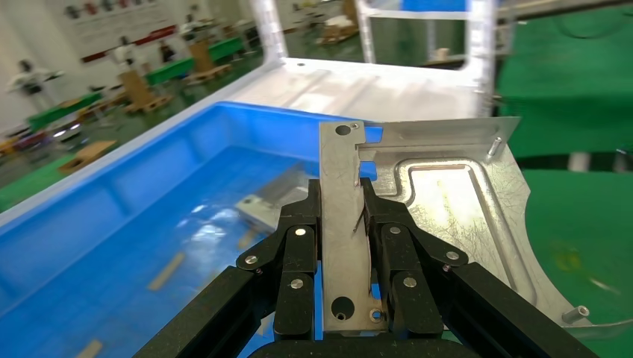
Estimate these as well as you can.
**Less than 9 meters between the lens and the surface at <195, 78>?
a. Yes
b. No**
a

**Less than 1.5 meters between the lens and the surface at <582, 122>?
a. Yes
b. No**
a

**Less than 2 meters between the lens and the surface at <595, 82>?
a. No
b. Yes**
b

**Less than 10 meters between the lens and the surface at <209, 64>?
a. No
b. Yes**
b

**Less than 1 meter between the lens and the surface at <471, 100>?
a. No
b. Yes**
b

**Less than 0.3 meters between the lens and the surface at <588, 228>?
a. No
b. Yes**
a

